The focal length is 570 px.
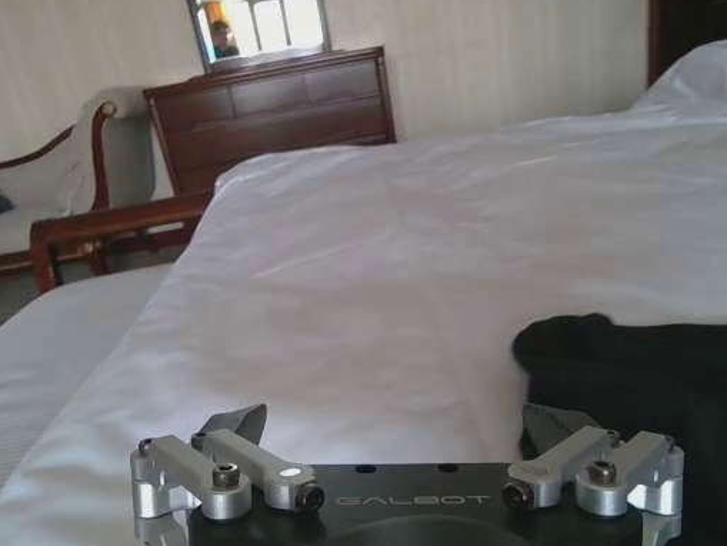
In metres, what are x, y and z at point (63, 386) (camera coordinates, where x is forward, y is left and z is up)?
(0.819, 0.438, -0.166)

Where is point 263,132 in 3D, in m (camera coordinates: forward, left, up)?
(2.746, 0.482, 0.679)

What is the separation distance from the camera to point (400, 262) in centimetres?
54.1

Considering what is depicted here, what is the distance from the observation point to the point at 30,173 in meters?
2.999

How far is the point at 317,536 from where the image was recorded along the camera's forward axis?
0.115m

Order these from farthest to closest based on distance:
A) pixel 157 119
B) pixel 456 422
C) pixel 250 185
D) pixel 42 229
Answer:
1. pixel 157 119
2. pixel 42 229
3. pixel 250 185
4. pixel 456 422

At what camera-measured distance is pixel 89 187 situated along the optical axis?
251.9cm

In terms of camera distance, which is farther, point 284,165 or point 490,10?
point 490,10

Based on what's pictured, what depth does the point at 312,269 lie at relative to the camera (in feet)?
1.907

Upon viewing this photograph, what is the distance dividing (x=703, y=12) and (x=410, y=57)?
61.45 inches

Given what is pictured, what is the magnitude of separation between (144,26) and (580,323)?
3193 mm

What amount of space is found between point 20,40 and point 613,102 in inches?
128.66

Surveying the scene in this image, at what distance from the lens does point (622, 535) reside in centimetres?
11.3

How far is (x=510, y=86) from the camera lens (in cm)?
323.1

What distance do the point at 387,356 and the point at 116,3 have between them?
3.198m

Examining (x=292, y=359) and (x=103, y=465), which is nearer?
(x=103, y=465)

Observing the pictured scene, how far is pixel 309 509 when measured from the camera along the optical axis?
0.124m

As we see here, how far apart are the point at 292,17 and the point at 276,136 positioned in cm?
71.8

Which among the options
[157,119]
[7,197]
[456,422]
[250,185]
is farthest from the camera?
[7,197]

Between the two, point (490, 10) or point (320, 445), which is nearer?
point (320, 445)

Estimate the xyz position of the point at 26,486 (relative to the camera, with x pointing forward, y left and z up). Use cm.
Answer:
(31.4, 19.0, -12.1)

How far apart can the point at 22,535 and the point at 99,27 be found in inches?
128.16

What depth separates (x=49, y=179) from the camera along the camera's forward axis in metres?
2.990
